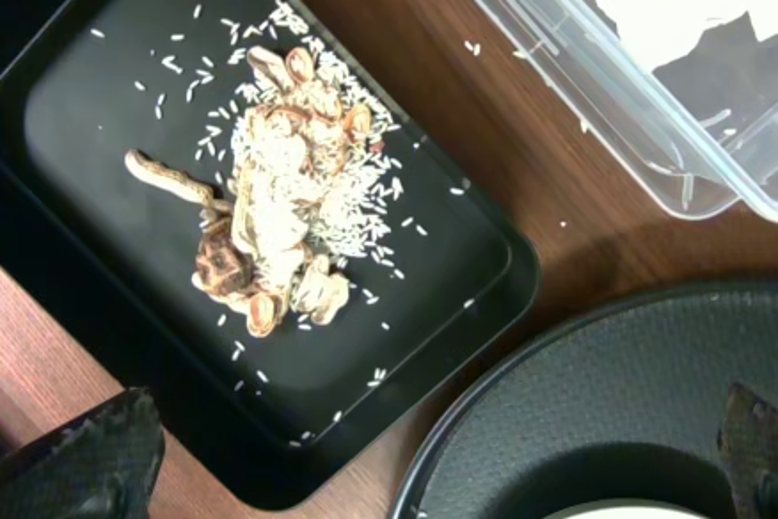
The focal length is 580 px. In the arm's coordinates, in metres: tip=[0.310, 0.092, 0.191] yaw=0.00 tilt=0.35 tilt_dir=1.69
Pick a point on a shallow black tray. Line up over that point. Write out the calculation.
Shallow black tray: pixel (15, 112)
Where the gripper would land: (460, 236)
Offset right in the picture ≈ -0.229 m
Offset up in the picture ≈ 0.060 m
Picture right, in the arm's axes = (cos(yaw), sin(yaw)) = (cos(0.00), sin(0.00)) = (1.000, 0.000)
Picture up, in the arm's axes = (-sin(yaw), cos(yaw)) = (0.000, 1.000)
Move = offset right · picture right + offset up · picture up = -0.229 · (1.000, 0.000) + 0.060 · (0.000, 1.000) = (-0.229, 0.060) m
New position = tip + move = (0.310, 0.092) + (-0.229, 0.060) = (0.081, 0.152) m
Distance to move = √((-0.229)² + 0.060²) = 0.237 m
Lined up before moving (within 0.02 m)? 0.237 ≥ 0.02, so no
